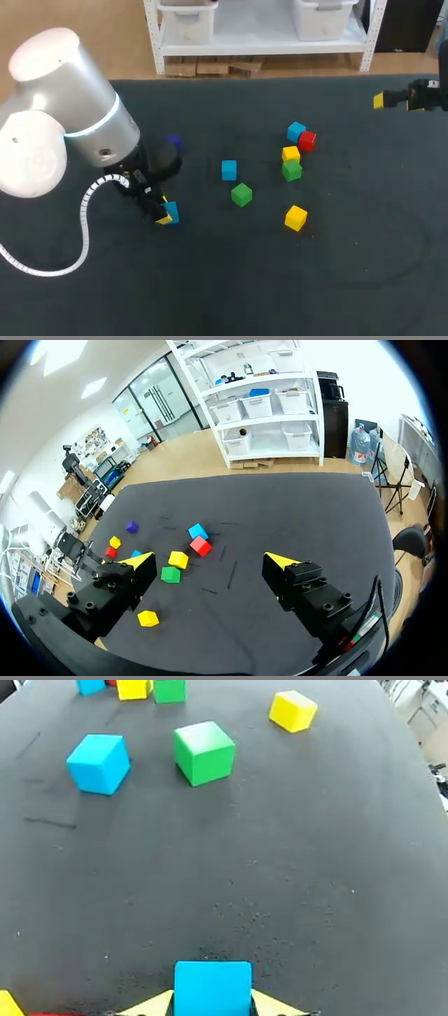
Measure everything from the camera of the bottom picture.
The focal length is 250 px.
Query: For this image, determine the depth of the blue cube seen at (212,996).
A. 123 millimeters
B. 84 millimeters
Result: B
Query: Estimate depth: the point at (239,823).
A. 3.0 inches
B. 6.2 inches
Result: B
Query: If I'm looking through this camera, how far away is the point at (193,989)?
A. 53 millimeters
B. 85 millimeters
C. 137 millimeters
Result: B
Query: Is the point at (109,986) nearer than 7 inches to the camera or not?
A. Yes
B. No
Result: A
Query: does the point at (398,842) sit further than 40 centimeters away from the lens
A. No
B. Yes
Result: A
